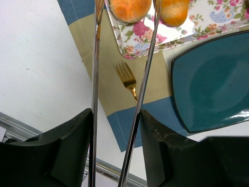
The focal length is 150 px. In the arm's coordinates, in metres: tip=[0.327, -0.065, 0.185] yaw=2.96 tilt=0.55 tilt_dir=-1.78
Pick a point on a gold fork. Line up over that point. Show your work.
Gold fork: pixel (128, 80)
Spot straight below the gripper: (118, 75)
Error right in the image ≈ 0.021 m
Error up in the image ≈ -0.008 m
Image right, in the arm's axes = (cos(yaw), sin(yaw)) = (cos(2.96), sin(2.96)) = (-0.984, 0.181)
Image up, in the arm's axes = (-sin(yaw), cos(yaw)) = (-0.181, -0.984)
Move = error right × image right + error up × image up = 0.021 × (-0.984, 0.181) + (-0.008) × (-0.181, -0.984) = (-0.019, 0.012) m
New position = tip + move = (0.327, -0.065) + (-0.019, 0.012) = (0.308, -0.053) m
Length of the move = √((-0.019)² + 0.012²) = 0.022 m
Lined up before moving (within 0.02 m)? 0.022 ≥ 0.02, so no
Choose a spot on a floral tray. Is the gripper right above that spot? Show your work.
Floral tray: pixel (140, 35)
Spot straight below the gripper: (118, 75)
Error right in the image ≈ 0.041 m
Error up in the image ≈ 0.077 m
Image right, in the arm's axes = (cos(yaw), sin(yaw)) = (cos(2.96), sin(2.96)) = (-0.984, 0.181)
Image up, in the arm's axes = (-sin(yaw), cos(yaw)) = (-0.181, -0.984)
Move = error right × image right + error up × image up = 0.041 × (-0.984, 0.181) + 0.077 × (-0.181, -0.984) = (-0.054, -0.068) m
New position = tip + move = (0.327, -0.065) + (-0.054, -0.068) = (0.273, -0.133) m
Length of the move = √((-0.054)² + (-0.068)²) = 0.087 m
Lined up (within 0.02 m)? 0.087 ≥ 0.02, so no
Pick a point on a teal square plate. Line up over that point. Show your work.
Teal square plate: pixel (210, 85)
Spot straight below the gripper: (118, 75)
Error right in the image ≈ 0.181 m
Error up in the image ≈ -0.017 m
Image right, in the arm's axes = (cos(yaw), sin(yaw)) = (cos(2.96), sin(2.96)) = (-0.984, 0.181)
Image up, in the arm's axes = (-sin(yaw), cos(yaw)) = (-0.181, -0.984)
Move = error right × image right + error up × image up = 0.181 × (-0.984, 0.181) + (-0.017) × (-0.181, -0.984) = (-0.175, 0.049) m
New position = tip + move = (0.327, -0.065) + (-0.175, 0.049) = (0.152, -0.016) m
Length of the move = √((-0.175)² + 0.049²) = 0.182 m
Lined up before moving (within 0.02 m)? 0.182 ≥ 0.02, so no
